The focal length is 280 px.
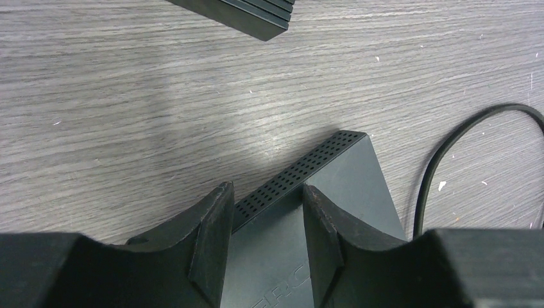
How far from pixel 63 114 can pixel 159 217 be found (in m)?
0.07

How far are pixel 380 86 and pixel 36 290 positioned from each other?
203mm

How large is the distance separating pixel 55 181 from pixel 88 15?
75mm

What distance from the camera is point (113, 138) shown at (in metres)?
0.13

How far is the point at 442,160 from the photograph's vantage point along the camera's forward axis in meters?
0.24

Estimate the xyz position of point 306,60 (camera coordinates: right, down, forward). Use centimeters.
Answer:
(2.1, -5.7, 16.7)

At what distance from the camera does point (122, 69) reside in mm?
128

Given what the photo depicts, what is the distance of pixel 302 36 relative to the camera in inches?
6.42

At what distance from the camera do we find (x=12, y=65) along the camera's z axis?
0.11 m

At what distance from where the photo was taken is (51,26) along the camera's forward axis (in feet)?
0.38

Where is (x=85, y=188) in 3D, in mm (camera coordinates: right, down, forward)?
(-88, 15, 129)

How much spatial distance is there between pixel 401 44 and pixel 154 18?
0.535ft

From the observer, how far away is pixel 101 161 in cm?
13.0

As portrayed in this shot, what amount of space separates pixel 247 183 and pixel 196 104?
53 mm

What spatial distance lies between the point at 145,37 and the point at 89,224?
0.305ft

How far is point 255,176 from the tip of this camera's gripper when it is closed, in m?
0.02

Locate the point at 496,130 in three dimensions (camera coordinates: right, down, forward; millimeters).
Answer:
(216, -24, 264)

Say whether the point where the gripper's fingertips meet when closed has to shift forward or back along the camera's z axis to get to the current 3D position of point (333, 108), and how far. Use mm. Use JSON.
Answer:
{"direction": "forward", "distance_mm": 31}

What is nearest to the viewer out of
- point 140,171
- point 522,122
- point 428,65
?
point 140,171

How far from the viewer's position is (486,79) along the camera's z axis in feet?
0.80

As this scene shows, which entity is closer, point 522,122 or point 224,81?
point 224,81

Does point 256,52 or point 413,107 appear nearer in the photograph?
point 256,52

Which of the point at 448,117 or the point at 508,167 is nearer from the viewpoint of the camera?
the point at 448,117

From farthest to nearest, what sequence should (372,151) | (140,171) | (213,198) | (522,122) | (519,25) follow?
1. (522,122)
2. (519,25)
3. (372,151)
4. (140,171)
5. (213,198)

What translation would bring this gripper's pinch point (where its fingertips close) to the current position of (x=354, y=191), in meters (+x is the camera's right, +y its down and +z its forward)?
(0.051, 0.003, 0.013)

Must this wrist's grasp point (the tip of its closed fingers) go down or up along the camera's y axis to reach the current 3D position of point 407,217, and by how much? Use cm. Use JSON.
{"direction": "down", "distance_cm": 3.4}

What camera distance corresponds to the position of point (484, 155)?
10.31 inches
